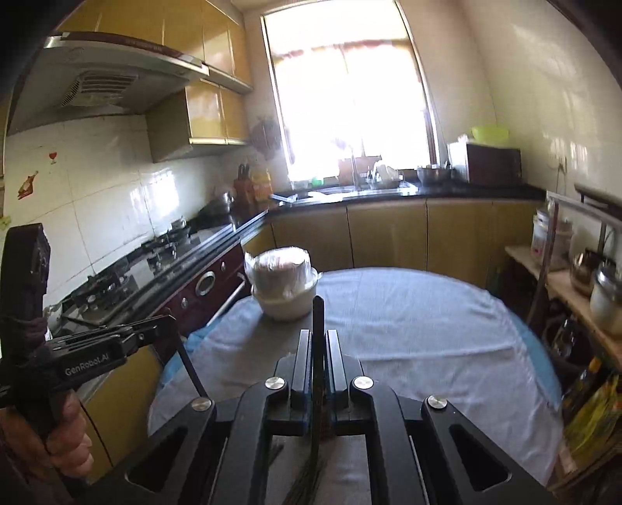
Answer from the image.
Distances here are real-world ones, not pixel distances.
The segment joining the spot at (331, 222) and the spot at (488, 158) has a length of 1.07 m.
The depth offset of the spot at (203, 209) relative to the spot at (488, 158) is 0.38 m.
The spot at (258, 125) is at a depth of 1.54 m.
Between the spot at (324, 451) and the spot at (331, 222), the one lying at greater depth is the spot at (331, 222).
